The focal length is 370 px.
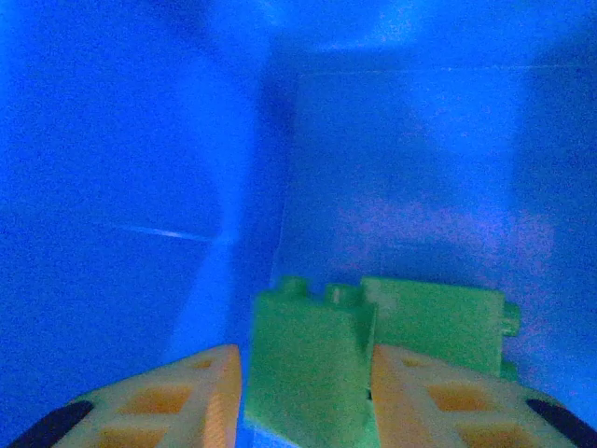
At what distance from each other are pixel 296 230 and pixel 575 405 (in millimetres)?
108

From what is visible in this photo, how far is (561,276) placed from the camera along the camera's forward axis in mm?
118

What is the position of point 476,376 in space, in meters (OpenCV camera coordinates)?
(0.034, 0.029, 0.071)

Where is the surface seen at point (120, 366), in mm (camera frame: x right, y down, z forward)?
(-38, 30, 78)

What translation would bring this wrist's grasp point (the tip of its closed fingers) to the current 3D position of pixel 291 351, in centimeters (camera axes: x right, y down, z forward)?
(-0.4, 0.0, 0.8)

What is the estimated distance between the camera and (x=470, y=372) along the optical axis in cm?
7.2

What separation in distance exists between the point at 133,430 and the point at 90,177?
0.04 meters

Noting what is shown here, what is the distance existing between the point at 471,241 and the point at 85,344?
11.8 cm

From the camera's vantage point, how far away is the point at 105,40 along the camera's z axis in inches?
2.61

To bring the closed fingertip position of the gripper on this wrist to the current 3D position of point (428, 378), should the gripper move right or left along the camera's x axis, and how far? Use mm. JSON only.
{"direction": "right", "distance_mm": 24}

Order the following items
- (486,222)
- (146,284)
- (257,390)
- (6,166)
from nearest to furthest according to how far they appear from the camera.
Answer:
(6,166)
(146,284)
(257,390)
(486,222)

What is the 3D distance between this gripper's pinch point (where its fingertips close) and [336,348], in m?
0.009

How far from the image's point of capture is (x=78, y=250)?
0.216 feet

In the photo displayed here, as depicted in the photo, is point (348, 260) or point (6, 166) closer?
point (6, 166)

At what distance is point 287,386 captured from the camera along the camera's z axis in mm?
100

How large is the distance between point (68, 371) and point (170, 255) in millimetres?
32

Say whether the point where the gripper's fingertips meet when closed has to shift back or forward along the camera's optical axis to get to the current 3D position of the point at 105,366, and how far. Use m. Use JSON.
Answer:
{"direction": "back", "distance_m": 0.019}

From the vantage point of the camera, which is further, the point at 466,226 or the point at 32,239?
the point at 466,226

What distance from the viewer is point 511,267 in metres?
0.12

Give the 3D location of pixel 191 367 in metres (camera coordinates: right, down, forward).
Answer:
(-0.023, 0.030, 0.077)

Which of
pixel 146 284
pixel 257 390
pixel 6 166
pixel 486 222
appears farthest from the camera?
pixel 486 222

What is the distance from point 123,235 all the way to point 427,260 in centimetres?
10.0

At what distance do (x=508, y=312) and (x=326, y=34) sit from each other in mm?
105

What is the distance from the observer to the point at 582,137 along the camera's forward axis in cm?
12.0

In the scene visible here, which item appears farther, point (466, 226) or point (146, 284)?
point (466, 226)

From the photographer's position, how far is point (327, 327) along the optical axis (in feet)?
0.32

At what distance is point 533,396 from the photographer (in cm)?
6.3
